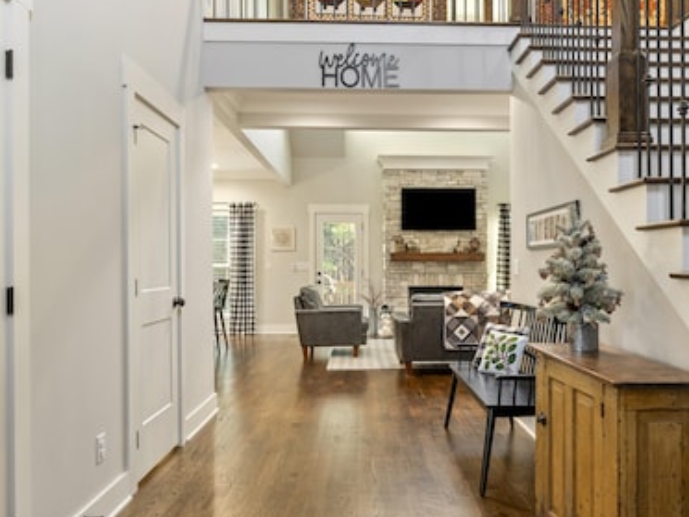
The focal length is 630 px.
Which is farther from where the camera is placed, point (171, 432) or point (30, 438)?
point (171, 432)

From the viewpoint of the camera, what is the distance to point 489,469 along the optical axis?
3452mm

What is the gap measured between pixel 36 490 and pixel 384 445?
2.11m

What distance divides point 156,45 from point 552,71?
2.25 meters

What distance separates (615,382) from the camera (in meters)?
1.96

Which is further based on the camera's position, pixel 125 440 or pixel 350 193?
pixel 350 193

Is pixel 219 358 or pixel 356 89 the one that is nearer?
pixel 356 89

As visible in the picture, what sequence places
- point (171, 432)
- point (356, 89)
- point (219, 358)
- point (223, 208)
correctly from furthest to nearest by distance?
point (223, 208), point (219, 358), point (356, 89), point (171, 432)

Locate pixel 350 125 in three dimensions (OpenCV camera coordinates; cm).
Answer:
(7, -133, 628)

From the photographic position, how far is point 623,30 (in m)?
2.59

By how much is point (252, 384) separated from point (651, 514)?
4.52 m

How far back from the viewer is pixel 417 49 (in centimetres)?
455

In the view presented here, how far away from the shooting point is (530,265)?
4350 millimetres

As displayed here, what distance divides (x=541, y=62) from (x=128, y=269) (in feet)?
8.36

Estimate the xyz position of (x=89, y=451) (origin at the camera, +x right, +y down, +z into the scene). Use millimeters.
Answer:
(-1080, 822, 2802)

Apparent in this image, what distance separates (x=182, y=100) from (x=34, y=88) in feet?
6.05

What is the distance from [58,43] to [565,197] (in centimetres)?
255

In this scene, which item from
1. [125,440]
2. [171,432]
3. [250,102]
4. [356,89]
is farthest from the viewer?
[250,102]

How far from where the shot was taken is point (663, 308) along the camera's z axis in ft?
7.49

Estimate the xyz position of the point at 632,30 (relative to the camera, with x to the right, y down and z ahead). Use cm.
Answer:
(122, -96, 258)

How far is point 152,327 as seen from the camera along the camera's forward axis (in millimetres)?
3651

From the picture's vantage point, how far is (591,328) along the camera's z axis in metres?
2.62

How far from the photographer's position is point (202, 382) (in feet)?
15.2
